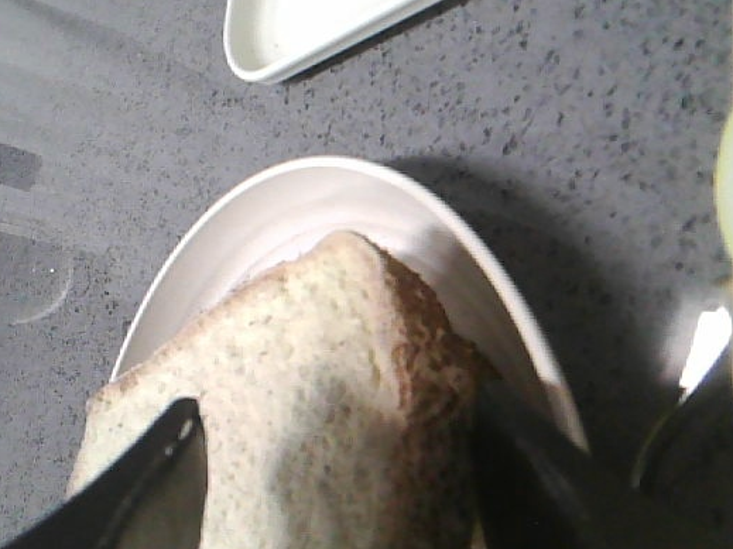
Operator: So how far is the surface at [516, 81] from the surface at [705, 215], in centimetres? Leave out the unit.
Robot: 6.1
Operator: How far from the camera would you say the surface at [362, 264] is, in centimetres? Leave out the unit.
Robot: 13.3
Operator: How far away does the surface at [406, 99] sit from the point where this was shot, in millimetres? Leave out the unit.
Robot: 204
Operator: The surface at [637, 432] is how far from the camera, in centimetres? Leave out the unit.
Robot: 13.5
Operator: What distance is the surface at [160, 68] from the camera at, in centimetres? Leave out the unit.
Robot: 34.0
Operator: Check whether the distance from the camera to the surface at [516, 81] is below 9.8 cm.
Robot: No
